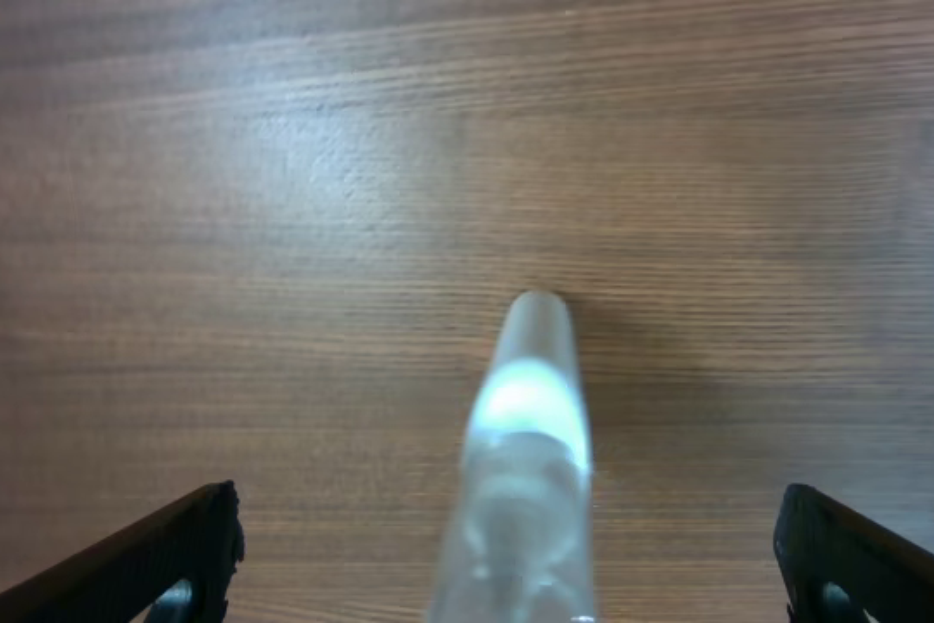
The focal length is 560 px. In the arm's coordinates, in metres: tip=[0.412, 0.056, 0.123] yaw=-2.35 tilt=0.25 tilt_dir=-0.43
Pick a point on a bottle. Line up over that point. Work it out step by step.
Bottle: pixel (516, 547)
Where the gripper would land: (516, 451)
Error right in the image ≈ 0.001 m
Error up in the image ≈ -0.010 m
Image right, in the arm's axes = (cos(yaw), sin(yaw)) = (cos(-2.35), sin(-2.35)) = (-0.703, -0.711)
Image up, in the arm's axes = (-sin(yaw), cos(yaw)) = (0.711, -0.703)
Move = error right × image right + error up × image up = 0.001 × (-0.703, -0.711) + (-0.010) × (0.711, -0.703) = (-0.008, 0.006) m
Goal = tip + move = (0.412, 0.056) + (-0.008, 0.006) = (0.404, 0.062) m
Distance to move = √((-0.008)² + 0.006²) = 0.010 m
Already lined up (within 0.02 m)? 0.010 < 0.02, so yes
